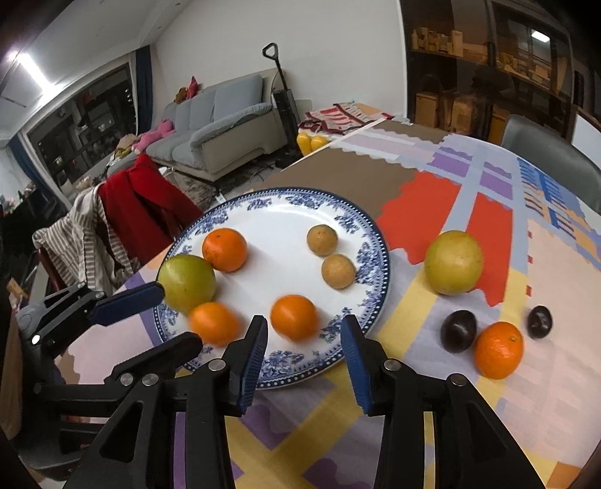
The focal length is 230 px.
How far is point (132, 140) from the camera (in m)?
2.582
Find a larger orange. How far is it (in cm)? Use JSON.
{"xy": [493, 343], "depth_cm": 10.1}
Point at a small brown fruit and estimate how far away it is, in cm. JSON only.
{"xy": [337, 267], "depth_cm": 16.6}
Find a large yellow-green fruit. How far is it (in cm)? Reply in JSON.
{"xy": [453, 262], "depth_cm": 13.6}
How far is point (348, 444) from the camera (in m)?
0.104
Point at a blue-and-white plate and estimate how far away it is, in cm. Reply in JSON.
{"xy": [274, 219], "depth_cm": 24.2}
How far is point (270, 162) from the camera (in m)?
2.018
